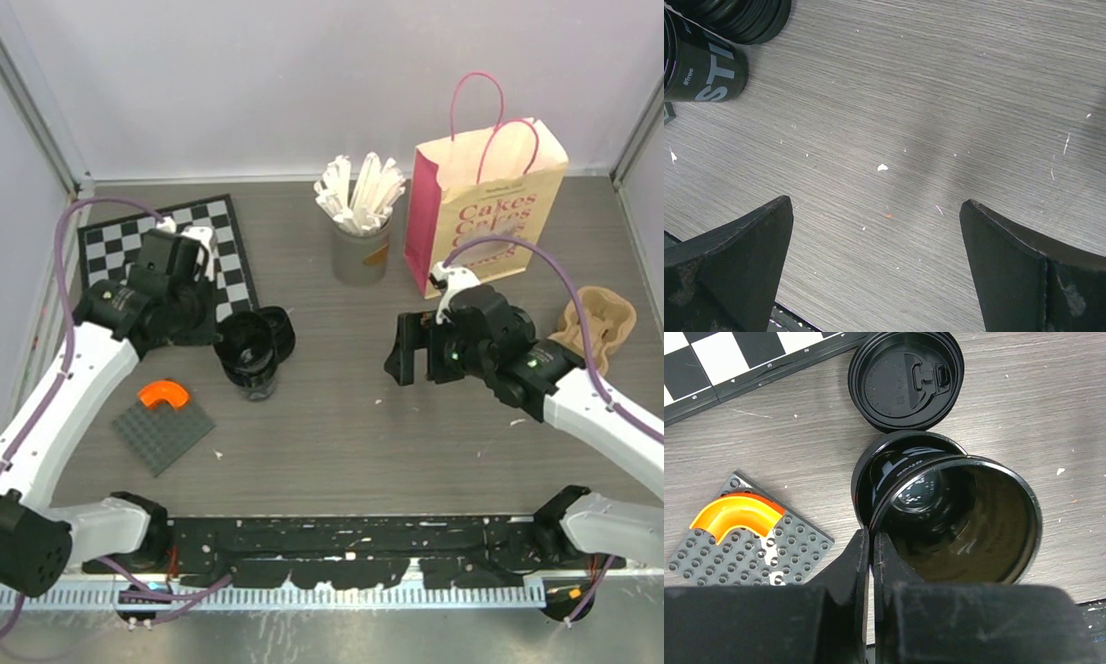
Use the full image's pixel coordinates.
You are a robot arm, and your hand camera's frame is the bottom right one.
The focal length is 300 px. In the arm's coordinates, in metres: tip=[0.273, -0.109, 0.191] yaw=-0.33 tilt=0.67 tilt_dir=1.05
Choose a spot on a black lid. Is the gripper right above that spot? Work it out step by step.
Black lid: pixel (906, 379)
Spot straight below the gripper: (848, 480)
Error right in the picture ≈ 0.045 m
Error up in the picture ≈ 0.093 m
Picture right, in the arm's axes = (cos(yaw), sin(yaw)) = (cos(-0.33), sin(-0.33)) = (0.946, -0.324)
Picture up, in the arm's axes = (-sin(yaw), cos(yaw)) = (0.324, 0.946)
Move = error right × picture right + error up × picture up = 0.045 × (0.946, -0.324) + 0.093 × (0.324, 0.946) = (0.073, 0.073) m
New position = tip + move = (0.273, -0.109) + (0.073, 0.073) = (0.346, -0.036) m
Length of the move = √(0.073² + 0.073²) = 0.103 m
Lined up (within 0.02 m)? 0.103 ≥ 0.02, so no
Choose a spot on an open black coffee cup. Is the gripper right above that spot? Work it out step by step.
Open black coffee cup: pixel (969, 532)
Spot straight below the gripper: (848, 480)
Error right in the picture ≈ 0.061 m
Error up in the picture ≈ -0.008 m
Picture right, in the arm's axes = (cos(yaw), sin(yaw)) = (cos(-0.33), sin(-0.33)) = (0.946, -0.324)
Picture up, in the arm's axes = (-sin(yaw), cos(yaw)) = (0.324, 0.946)
Move = error right × picture right + error up × picture up = 0.061 × (0.946, -0.324) + (-0.008) × (0.324, 0.946) = (0.055, -0.027) m
New position = tip + move = (0.273, -0.109) + (0.055, -0.027) = (0.328, -0.136) m
Length of the move = √(0.055² + (-0.027)²) = 0.061 m
Lined up (within 0.02 m)? 0.061 ≥ 0.02, so no
